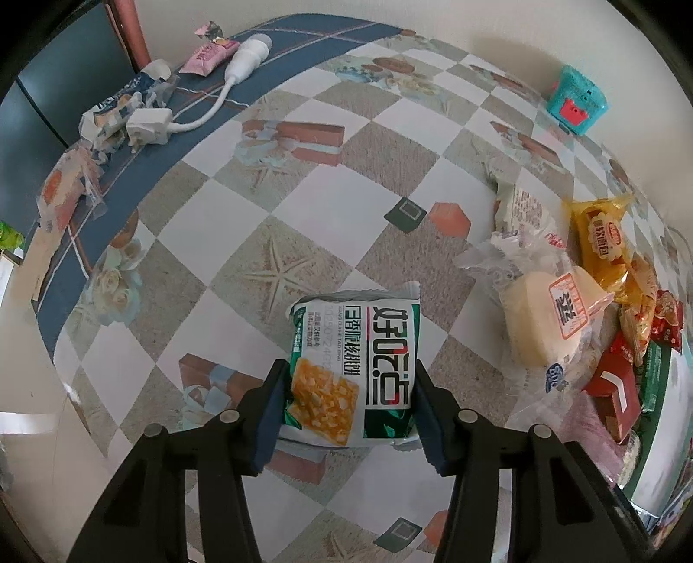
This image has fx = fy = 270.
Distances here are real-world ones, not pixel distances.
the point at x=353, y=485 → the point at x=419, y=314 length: 4 inches
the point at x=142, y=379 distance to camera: 5 inches
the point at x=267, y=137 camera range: 7 inches
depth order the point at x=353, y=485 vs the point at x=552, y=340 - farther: The point at x=353, y=485
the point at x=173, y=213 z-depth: 6 inches
